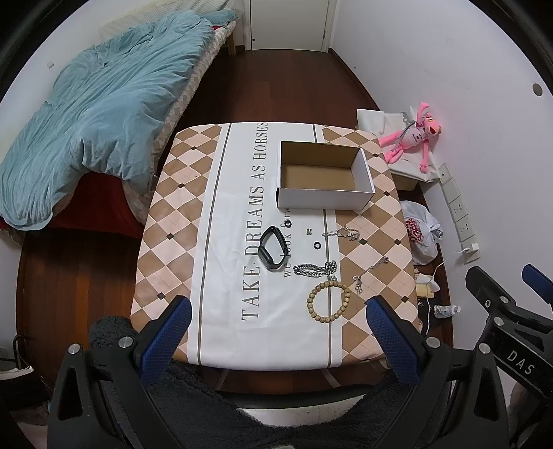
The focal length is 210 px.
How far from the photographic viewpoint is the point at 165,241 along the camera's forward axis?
38.9 centimetres

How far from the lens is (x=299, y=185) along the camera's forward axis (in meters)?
0.449

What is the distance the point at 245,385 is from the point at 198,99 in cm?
175.8

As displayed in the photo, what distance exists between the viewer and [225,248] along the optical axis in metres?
0.387

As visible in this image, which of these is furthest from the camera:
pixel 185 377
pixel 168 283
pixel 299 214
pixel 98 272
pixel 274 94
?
pixel 274 94

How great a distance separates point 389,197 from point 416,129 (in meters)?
0.630

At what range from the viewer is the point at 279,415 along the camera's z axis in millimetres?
270

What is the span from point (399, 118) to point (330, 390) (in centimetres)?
123.3

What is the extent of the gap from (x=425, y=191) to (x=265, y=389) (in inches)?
45.32

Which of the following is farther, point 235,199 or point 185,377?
point 235,199

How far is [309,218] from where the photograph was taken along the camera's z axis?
41.9 centimetres

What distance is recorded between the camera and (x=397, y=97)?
967 millimetres

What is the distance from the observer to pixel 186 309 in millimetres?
101

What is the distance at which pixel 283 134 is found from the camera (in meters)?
0.521

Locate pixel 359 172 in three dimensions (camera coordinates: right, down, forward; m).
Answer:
(0.179, -0.115, 0.428)

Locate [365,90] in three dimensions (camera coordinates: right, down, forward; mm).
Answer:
(696, -1073, 1338)

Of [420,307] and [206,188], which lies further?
[420,307]

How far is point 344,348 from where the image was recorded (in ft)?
1.031

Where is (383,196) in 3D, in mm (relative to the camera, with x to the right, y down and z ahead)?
(249, -69, 450)

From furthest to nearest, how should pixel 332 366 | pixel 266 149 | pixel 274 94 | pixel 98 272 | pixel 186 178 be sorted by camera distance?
1. pixel 274 94
2. pixel 98 272
3. pixel 266 149
4. pixel 186 178
5. pixel 332 366

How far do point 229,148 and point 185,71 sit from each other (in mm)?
467

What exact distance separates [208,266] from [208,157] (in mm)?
267

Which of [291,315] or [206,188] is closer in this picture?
[291,315]
